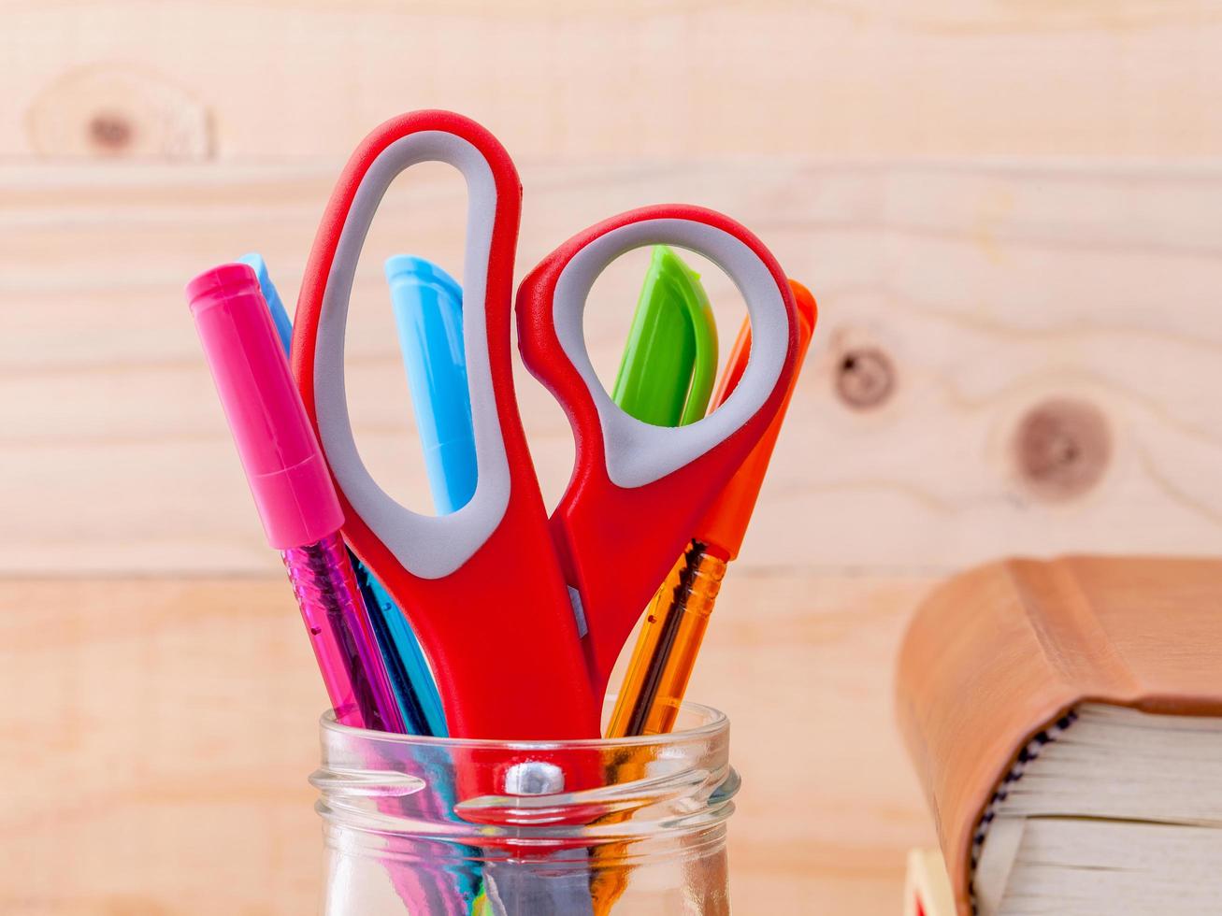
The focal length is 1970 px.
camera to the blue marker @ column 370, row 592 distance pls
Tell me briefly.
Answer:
It's about 35.2 centimeters away.
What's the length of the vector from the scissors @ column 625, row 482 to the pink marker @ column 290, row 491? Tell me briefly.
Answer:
5.8 centimeters or so.
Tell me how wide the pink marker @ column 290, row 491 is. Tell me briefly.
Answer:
The pink marker @ column 290, row 491: about 1.3 centimeters.
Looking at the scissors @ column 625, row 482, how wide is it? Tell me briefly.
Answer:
About 7.7 centimeters across.
